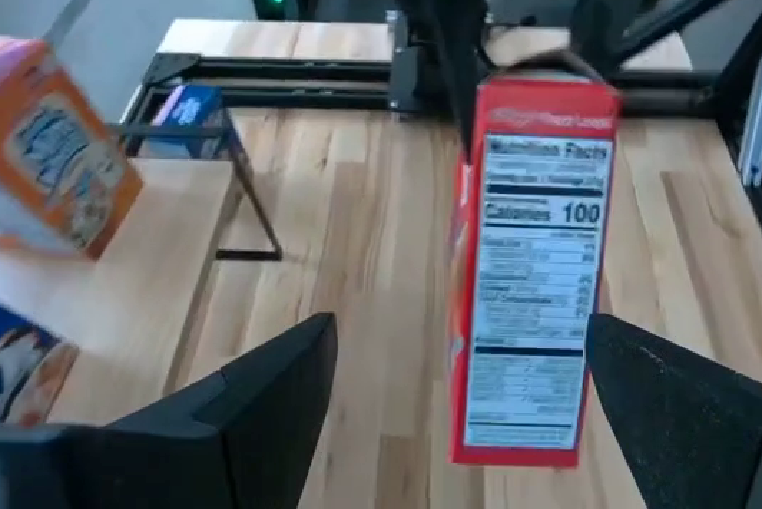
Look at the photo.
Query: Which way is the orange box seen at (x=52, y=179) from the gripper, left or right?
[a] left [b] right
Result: [a]
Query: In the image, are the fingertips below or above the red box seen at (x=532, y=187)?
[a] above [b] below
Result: [b]
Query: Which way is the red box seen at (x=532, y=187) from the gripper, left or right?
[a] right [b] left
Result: [a]
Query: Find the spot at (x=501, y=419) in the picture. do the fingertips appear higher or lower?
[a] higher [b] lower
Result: [a]
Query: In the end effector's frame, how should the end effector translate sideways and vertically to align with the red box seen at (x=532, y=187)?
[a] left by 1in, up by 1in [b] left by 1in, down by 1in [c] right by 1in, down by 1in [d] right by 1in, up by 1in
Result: [d]
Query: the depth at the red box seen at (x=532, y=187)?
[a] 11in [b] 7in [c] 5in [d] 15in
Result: [c]
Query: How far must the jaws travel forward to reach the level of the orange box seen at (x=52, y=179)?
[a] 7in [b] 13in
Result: [a]
